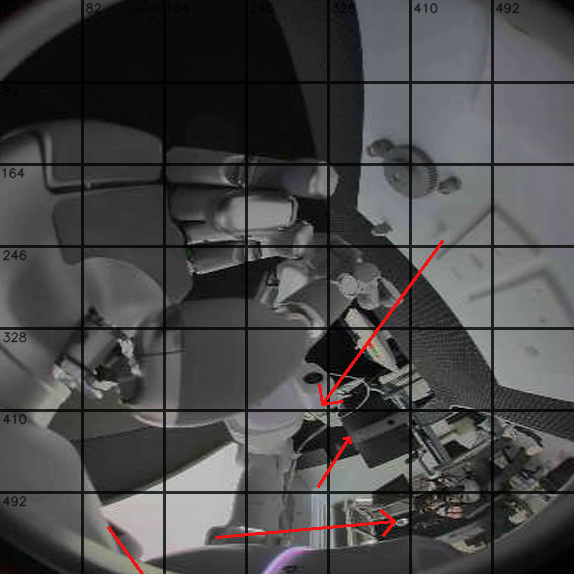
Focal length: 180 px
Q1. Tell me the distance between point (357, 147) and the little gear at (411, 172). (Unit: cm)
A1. Approximately 10.4 centimeters.

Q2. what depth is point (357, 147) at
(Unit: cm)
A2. About 19.4 centimeters.

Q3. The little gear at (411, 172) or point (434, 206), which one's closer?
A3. The little gear at (411, 172).

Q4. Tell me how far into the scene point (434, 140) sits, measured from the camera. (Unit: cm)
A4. Looks like 10.3 centimeters.

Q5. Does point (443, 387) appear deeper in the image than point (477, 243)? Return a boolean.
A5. true

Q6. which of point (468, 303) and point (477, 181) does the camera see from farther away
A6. Farther: point (468, 303)

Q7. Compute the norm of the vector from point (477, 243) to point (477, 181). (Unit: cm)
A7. Looks like 6.0 centimeters.

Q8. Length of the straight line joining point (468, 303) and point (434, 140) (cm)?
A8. About 19.6 centimeters.

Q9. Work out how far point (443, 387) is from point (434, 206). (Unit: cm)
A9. The distance is about 47.7 centimeters.

